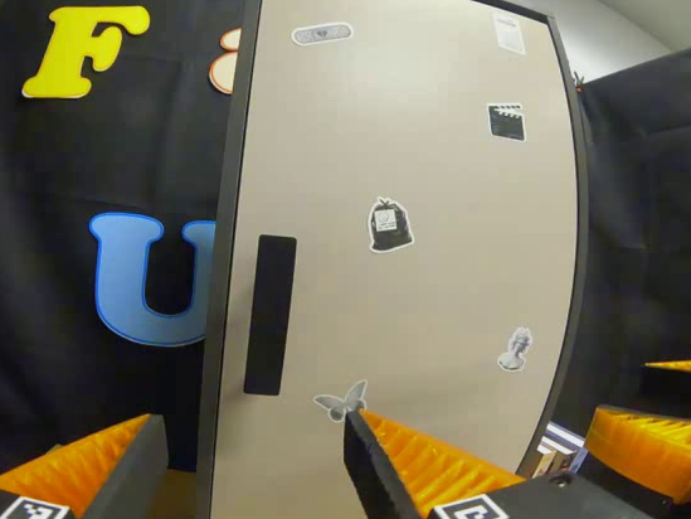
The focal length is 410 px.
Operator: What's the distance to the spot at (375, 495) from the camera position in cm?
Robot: 10.6cm, roughly.
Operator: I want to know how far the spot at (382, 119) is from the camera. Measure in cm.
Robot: Maybe 35.1cm.
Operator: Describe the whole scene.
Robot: A light beige door or panel with a dark frame fills the middle of the view, with several black, white and grey stickers on it. Dark fabric hangs on both sides, and large colorful letters are on the left. Orange ribbed gripper fingers reach in from the bottom of the picture.
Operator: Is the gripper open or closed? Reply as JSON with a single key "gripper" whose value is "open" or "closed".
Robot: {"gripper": "open"}
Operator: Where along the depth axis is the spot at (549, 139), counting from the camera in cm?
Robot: I'd say 37.8cm.
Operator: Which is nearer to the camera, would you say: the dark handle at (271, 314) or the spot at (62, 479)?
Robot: It's the spot at (62, 479).
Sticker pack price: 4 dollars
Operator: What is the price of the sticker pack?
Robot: 4 dollars
